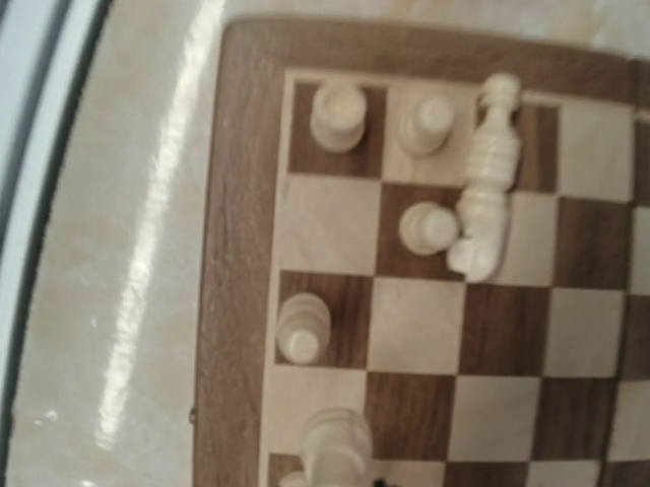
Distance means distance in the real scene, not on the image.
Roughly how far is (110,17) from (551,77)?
0.17 m

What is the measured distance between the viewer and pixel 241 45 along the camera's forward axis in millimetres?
162

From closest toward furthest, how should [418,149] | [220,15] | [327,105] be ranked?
[327,105] → [418,149] → [220,15]

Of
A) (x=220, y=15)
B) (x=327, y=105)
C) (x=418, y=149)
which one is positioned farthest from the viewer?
(x=220, y=15)

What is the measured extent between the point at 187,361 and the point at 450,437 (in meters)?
0.10

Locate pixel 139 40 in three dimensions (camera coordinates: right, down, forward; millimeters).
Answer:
(-70, -79, 186)

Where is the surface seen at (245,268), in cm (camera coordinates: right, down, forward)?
(-2.4, 0.8, 16.3)

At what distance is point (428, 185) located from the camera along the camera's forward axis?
0.16m

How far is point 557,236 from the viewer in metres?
0.16

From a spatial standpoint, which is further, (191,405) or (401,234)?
(191,405)

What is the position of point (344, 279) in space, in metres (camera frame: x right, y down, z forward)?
(0.008, 0.011, 0.163)

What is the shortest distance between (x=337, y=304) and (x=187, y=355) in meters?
0.06

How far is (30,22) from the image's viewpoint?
0.606 feet

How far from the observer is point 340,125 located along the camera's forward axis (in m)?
0.13

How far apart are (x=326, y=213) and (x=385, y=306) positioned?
35 mm

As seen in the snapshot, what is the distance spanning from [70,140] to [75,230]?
0.04 metres

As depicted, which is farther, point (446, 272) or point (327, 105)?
point (446, 272)

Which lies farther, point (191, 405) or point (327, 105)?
point (191, 405)

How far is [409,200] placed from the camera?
6.40 inches

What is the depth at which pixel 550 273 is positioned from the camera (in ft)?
0.53

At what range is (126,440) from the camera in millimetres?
188

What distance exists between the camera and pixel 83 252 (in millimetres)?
187

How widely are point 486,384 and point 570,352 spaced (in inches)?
1.22
